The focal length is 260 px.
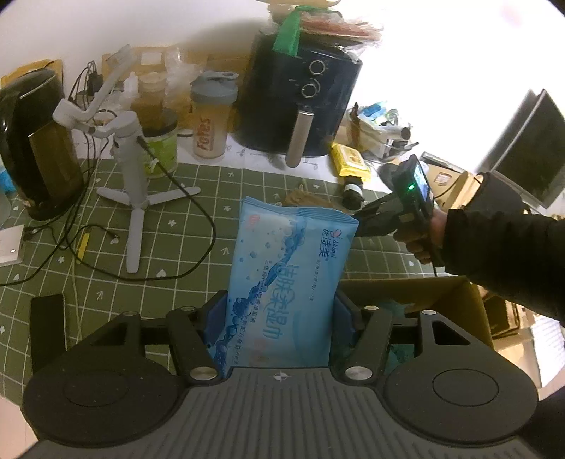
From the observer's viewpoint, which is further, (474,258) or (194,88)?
(194,88)

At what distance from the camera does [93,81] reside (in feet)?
1.792

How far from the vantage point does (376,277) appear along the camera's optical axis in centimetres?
47.0

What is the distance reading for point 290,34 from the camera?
34.2 centimetres

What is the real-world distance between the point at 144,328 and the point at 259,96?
0.540 m

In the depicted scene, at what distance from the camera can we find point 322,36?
14.83 inches

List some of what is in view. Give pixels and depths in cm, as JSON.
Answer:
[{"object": "cardboard box", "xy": [455, 300], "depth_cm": 30.0}, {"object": "desk", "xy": [106, 282], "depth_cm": 33.3}, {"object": "dark sleeve", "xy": [501, 254], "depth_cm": 27.6}]

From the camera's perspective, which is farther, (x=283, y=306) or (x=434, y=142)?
(x=434, y=142)

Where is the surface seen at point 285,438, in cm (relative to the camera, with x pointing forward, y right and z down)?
(4.0, 0.1, 4.0)

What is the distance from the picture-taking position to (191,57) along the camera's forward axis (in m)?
0.638

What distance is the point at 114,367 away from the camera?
0.055 meters

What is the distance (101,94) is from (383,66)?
2.913 ft

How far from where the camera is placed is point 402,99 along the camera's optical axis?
833 mm

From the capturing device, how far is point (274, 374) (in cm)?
6.1

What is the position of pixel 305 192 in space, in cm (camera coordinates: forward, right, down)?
(55.8, 5.5, -9.2)

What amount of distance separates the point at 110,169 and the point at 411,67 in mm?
1000

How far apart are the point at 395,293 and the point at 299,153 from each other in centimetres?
37.0

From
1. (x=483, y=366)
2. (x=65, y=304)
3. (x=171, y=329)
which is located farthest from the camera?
(x=65, y=304)
